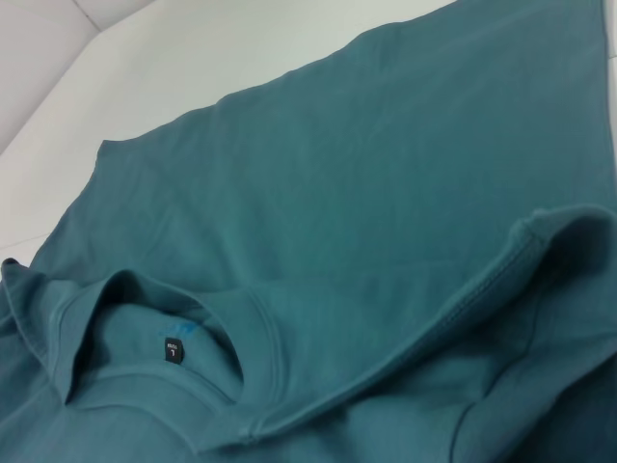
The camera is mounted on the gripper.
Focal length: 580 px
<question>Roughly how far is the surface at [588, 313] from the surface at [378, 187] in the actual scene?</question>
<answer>The distance is about 6.3 inches.</answer>
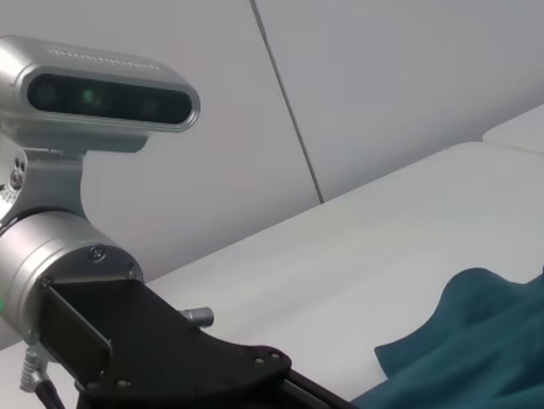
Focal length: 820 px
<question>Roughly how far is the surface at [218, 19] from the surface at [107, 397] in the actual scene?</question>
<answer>The distance is about 23.5 inches.</answer>
